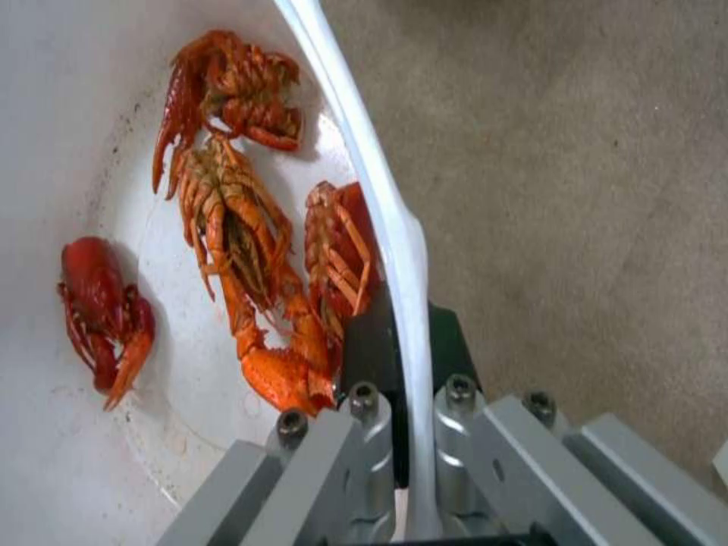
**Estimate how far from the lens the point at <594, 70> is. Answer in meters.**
It's roughly 0.59m from the lens.

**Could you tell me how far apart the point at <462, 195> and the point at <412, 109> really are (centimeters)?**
16cm or so.

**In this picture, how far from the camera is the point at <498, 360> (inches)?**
I'd estimate 28in.

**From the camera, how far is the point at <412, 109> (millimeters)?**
I'd estimate 706mm.

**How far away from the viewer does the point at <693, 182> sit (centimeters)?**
Its depth is about 56cm.

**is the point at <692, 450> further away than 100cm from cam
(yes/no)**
No.

